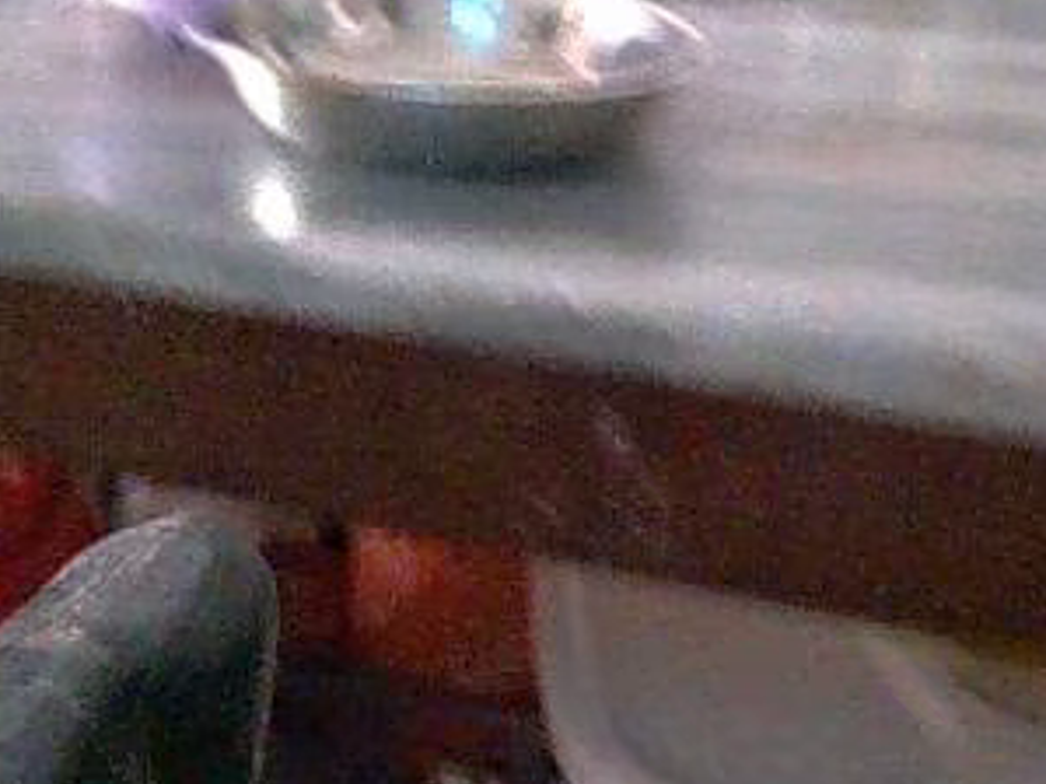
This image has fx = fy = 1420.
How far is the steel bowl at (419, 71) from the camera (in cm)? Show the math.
Physical size ≈ 12.0 cm
Opposite edges: (229, 71), (690, 71)
Size in the image = 690 - 229 = 461 px
Depth = focal length · physical size / size in the image = 1420 · 12.0 / 461 = 37.0 cm
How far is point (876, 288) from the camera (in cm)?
32.6
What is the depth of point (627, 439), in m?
0.327
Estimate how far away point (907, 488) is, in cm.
31.4
